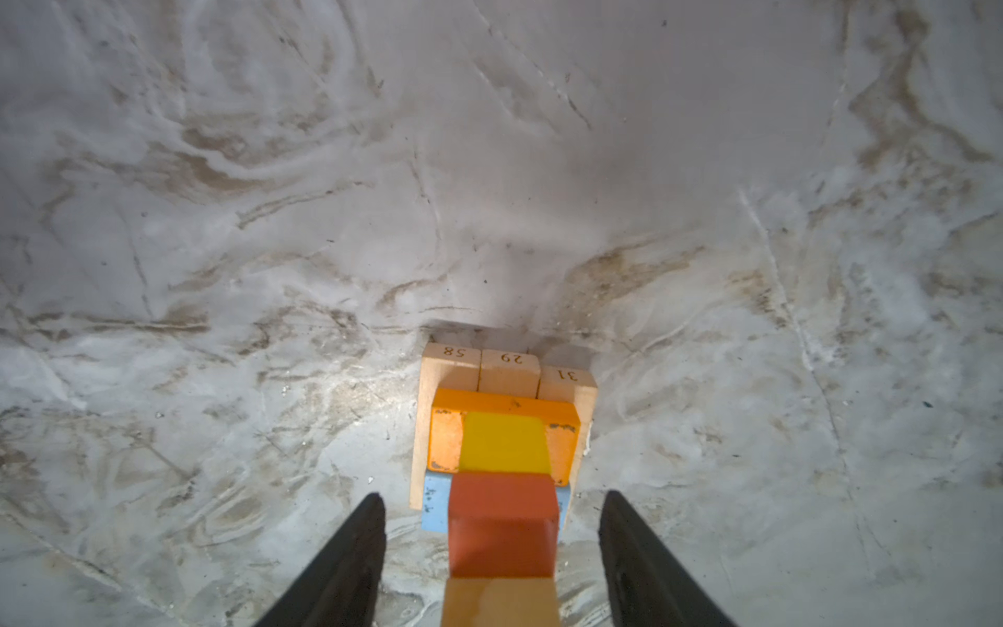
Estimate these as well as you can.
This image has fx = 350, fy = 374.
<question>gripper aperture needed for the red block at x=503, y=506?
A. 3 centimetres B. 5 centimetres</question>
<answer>A. 3 centimetres</answer>
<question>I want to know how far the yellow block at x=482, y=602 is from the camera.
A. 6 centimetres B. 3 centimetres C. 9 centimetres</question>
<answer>C. 9 centimetres</answer>
